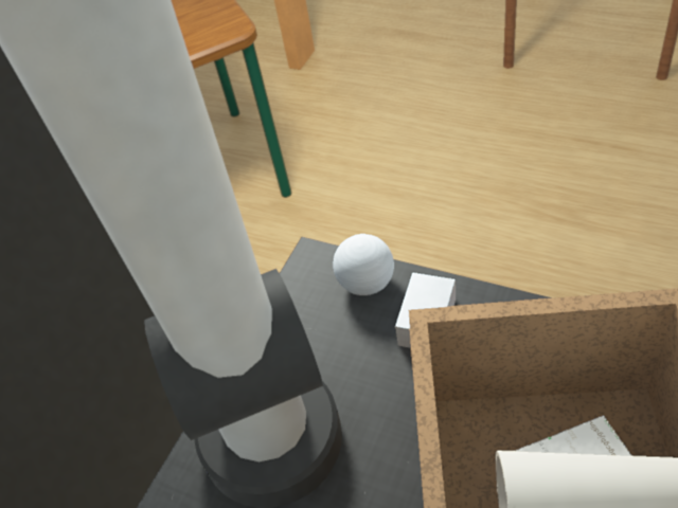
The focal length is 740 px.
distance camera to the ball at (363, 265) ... 0.69 m
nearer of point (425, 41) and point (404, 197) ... point (404, 197)
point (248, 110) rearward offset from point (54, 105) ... 1.76 m
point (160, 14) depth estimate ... 0.29 m
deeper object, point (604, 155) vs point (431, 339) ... point (604, 155)
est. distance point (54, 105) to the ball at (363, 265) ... 0.42 m
